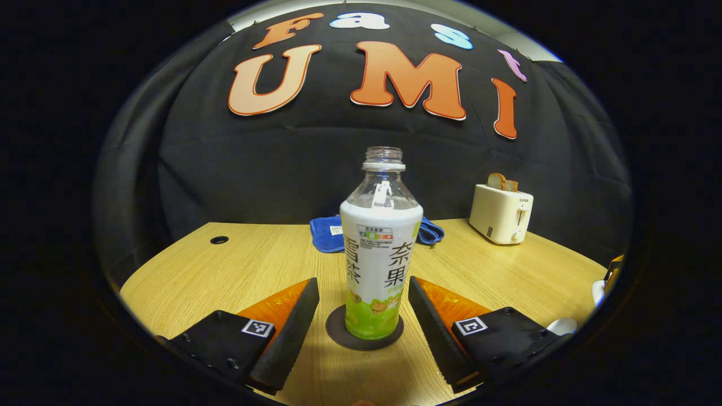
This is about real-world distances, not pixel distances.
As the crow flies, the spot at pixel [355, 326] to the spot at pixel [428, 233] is 30.8 cm.
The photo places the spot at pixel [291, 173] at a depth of 44.0 cm.
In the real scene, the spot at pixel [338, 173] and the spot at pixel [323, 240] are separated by 19.7 cm, point to point.
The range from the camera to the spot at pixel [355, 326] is 13.5 cm.
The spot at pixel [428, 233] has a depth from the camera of 39.0 cm.
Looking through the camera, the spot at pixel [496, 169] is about 51.5 cm away.
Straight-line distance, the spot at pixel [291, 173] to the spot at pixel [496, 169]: 68.6 cm.
